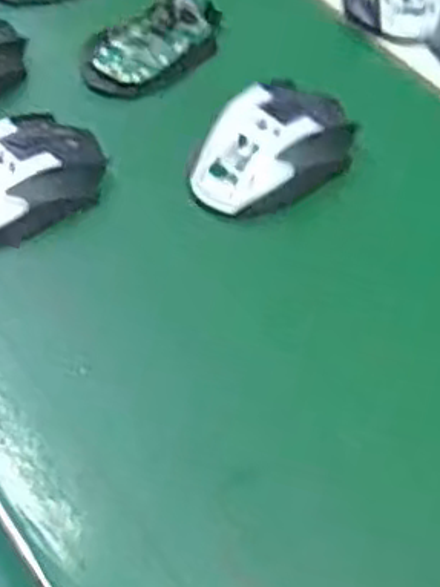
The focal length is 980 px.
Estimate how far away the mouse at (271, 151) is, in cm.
61.5
